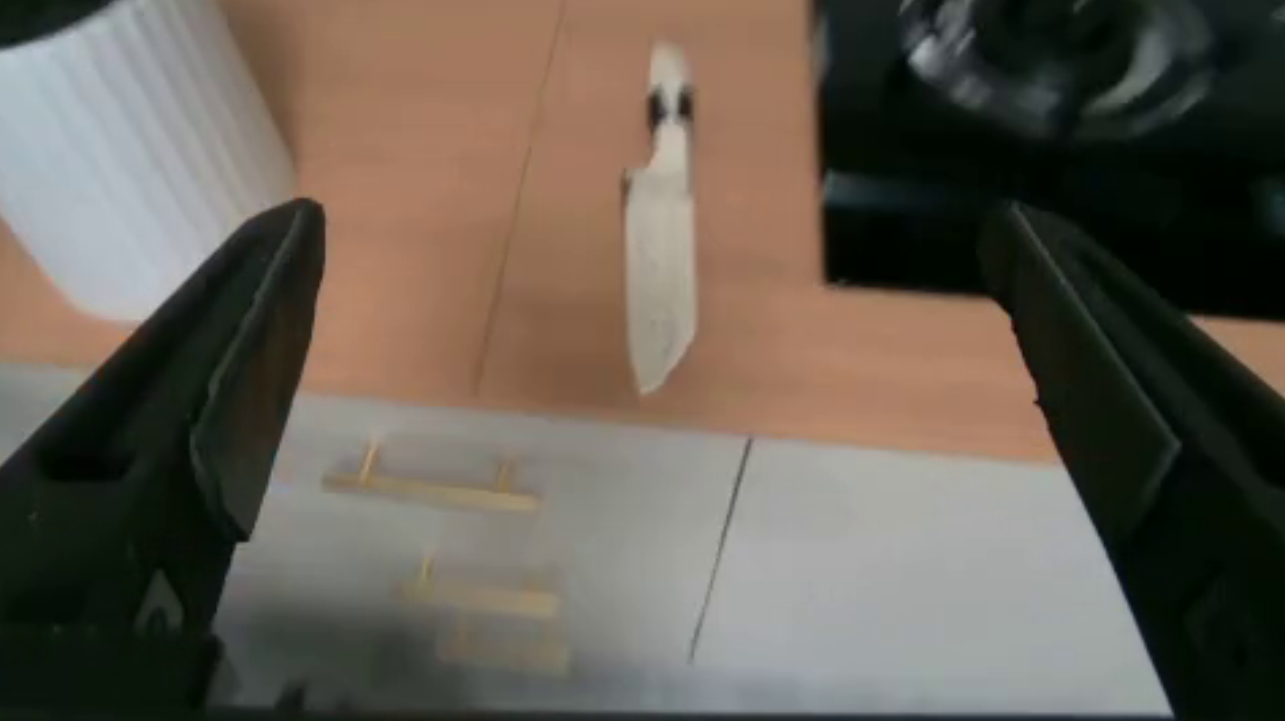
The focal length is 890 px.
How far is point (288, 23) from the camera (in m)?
0.659
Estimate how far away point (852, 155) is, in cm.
56.4
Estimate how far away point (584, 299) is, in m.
0.513
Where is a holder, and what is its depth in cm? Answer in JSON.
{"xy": [69, 96], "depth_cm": 38.3}
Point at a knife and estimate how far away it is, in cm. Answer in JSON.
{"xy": [662, 258], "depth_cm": 51.0}
